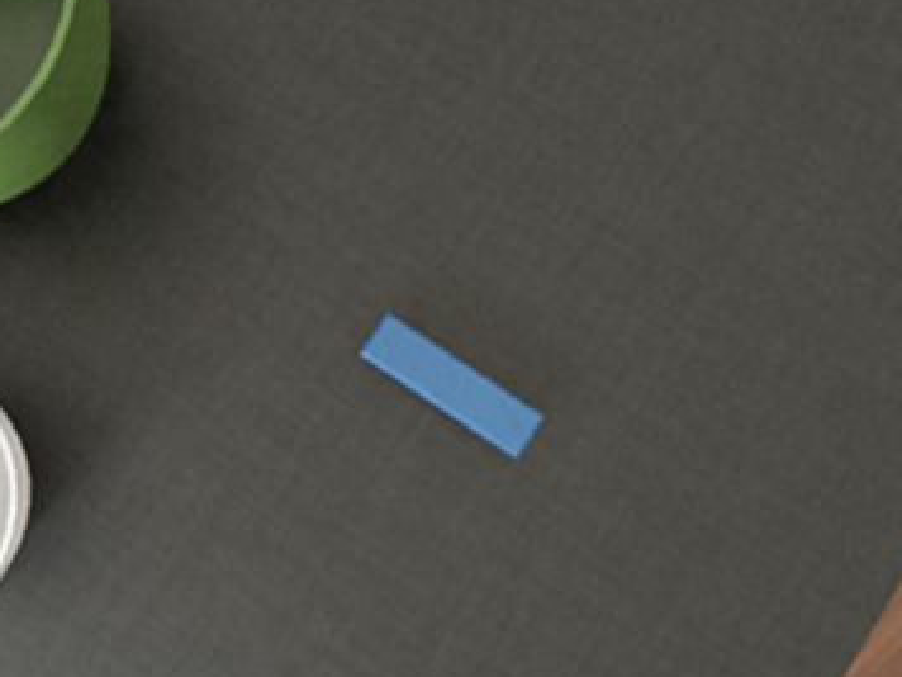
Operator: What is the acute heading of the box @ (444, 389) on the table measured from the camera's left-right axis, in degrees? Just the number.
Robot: 33
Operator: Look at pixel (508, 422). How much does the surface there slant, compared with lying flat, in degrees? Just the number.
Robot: 0
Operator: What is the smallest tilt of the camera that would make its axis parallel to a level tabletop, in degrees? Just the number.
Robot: 85
